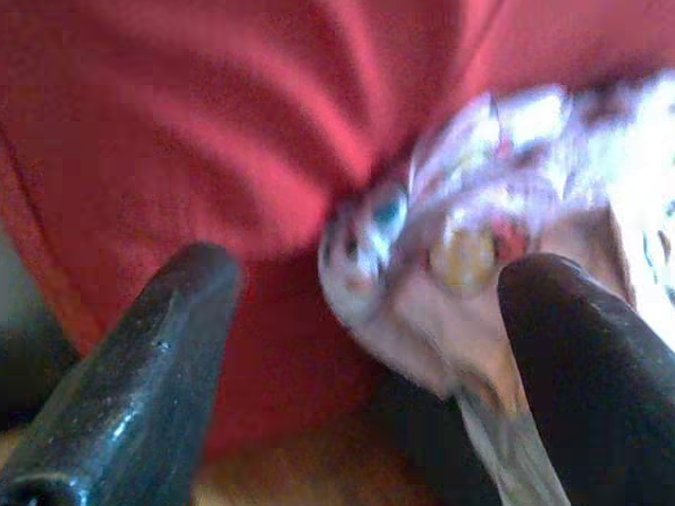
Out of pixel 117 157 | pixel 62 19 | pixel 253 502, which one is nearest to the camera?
pixel 62 19

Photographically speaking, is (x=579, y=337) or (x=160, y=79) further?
(x=160, y=79)

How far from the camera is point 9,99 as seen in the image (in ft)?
0.578

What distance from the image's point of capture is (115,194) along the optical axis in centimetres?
24.0

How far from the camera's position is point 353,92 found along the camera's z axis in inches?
10.18

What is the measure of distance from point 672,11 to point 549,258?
0.517m

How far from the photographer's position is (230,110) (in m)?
0.216

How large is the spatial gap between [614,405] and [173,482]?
6.5 centimetres

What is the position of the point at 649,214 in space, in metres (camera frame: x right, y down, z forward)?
(0.265, -0.032, 0.386)

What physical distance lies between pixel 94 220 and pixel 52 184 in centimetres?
3.6

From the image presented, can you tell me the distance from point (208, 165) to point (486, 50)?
0.667ft

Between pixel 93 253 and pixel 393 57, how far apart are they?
0.216 metres

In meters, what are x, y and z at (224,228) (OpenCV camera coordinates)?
(-0.078, -0.016, 0.310)

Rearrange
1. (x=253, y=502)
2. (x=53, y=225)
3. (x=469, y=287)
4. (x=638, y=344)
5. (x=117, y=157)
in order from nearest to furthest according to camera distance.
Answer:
(x=638, y=344)
(x=117, y=157)
(x=53, y=225)
(x=469, y=287)
(x=253, y=502)

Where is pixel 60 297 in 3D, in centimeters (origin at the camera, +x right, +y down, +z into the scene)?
(-20.2, 3.3, 33.0)

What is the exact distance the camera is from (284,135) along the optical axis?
25.8cm

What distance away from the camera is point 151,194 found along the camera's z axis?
0.248 meters

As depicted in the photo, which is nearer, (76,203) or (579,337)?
(579,337)

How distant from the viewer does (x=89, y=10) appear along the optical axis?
0.151m

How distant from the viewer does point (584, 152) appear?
460 millimetres

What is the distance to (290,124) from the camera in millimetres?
251

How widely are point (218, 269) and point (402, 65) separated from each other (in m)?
0.217

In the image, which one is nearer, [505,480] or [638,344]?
[638,344]
